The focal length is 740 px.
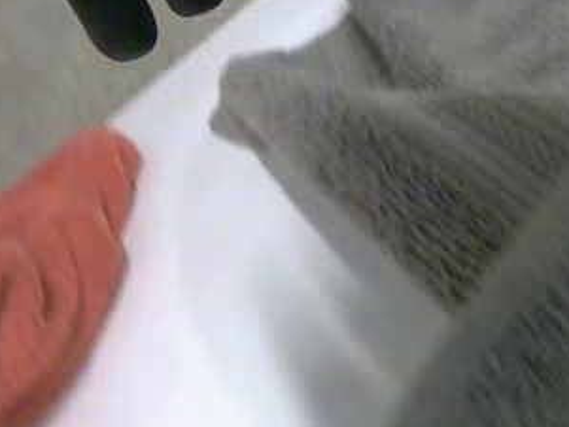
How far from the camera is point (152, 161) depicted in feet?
1.568

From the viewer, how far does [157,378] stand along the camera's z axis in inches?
11.22

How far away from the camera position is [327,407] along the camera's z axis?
8.72 inches

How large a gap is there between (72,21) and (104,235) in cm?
33.7

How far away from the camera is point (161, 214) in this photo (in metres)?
0.397

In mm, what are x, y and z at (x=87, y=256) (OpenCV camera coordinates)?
(-89, 19, 357)

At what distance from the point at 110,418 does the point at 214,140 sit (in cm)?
18.5

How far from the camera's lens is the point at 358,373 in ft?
0.731

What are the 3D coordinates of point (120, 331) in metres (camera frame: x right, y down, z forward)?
(-0.068, 0.050, 0.330)

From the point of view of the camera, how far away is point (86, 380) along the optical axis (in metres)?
0.317

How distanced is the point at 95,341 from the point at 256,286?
89 mm

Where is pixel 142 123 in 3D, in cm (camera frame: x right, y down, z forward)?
(-10.6, -6.9, 58.1)

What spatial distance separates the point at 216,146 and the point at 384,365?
22.9cm

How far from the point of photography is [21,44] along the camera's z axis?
64.6cm

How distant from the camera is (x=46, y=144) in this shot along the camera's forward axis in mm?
680

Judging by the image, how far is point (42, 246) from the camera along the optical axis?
35.2 centimetres
